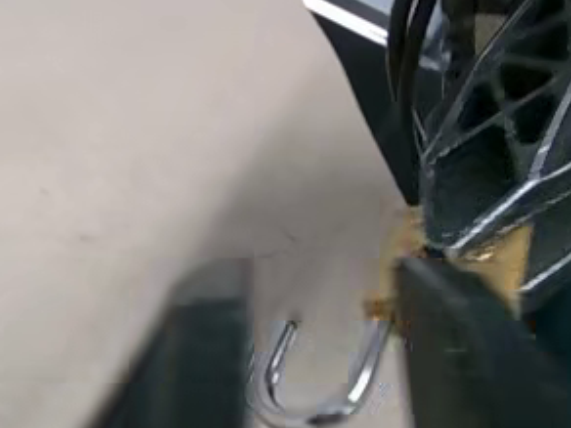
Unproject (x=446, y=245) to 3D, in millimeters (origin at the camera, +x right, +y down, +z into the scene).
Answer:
(23, 5, 113)

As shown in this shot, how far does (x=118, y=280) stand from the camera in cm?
23.6

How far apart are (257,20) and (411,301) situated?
355 mm

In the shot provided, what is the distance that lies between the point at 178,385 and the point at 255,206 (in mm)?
231

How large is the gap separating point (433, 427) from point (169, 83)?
278 millimetres

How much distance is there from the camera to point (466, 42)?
0.17 metres

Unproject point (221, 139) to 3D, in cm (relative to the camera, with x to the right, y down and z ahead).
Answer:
(-2.7, -3.1, 32.5)

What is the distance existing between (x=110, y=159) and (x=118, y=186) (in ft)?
0.05

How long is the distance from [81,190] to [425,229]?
171mm

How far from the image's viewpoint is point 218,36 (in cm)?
39.1

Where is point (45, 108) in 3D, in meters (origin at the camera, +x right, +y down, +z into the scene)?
(-0.089, -0.039, 0.283)

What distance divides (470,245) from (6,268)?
15.1cm

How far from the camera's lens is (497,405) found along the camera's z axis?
6.8 cm

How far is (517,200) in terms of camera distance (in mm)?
116

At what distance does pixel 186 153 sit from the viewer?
306 mm

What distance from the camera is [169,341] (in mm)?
75

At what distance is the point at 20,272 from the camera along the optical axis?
220 millimetres

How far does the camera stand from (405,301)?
0.09 meters
